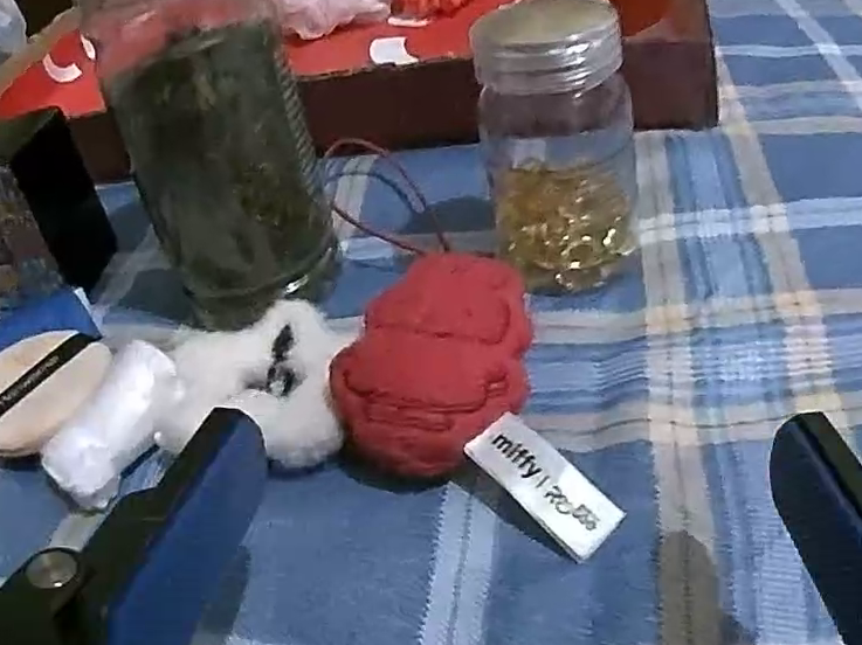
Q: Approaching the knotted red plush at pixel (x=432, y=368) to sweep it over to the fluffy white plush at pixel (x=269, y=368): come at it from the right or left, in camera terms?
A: right
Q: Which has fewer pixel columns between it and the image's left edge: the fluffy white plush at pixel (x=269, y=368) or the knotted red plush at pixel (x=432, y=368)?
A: the fluffy white plush
